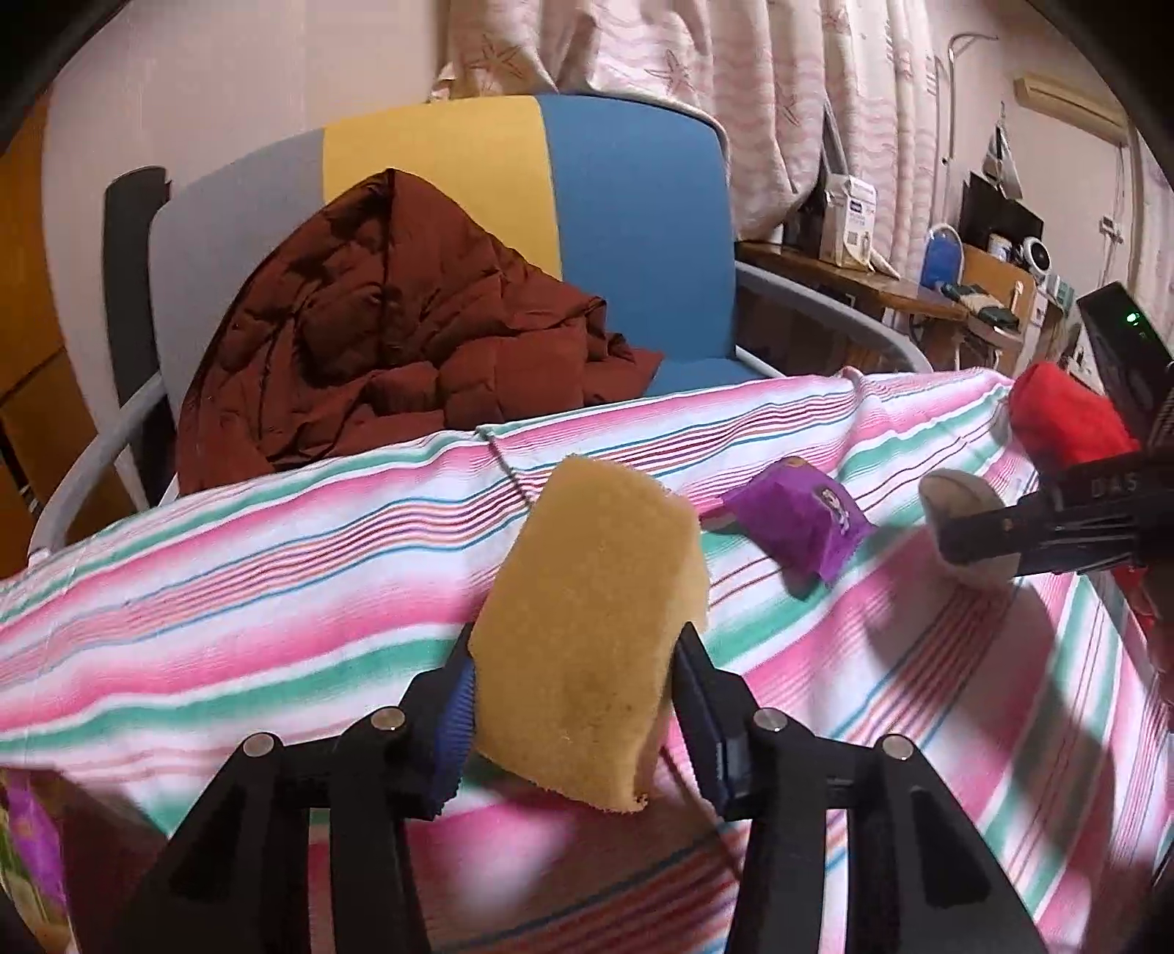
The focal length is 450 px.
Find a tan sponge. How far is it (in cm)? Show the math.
Position in the image: (596, 588)
Endpoints: (488, 595), (670, 656)
Span in pixels = √((670 - 488)² + (656 - 595)²) = 192 px
Physical span ≈ 4.4 cm
Distance from the camera = focal length · physical span / span in pixels = 450 · 4.4 / 192 = 10.3 cm
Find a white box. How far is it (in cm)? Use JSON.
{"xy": [850, 223], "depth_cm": 74.0}
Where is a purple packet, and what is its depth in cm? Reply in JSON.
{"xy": [800, 514], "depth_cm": 16.5}
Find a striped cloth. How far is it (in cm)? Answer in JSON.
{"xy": [287, 604], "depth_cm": 15.8}
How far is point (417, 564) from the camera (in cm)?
18.0
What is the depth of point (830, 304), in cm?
60.8
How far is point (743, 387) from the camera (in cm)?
30.1
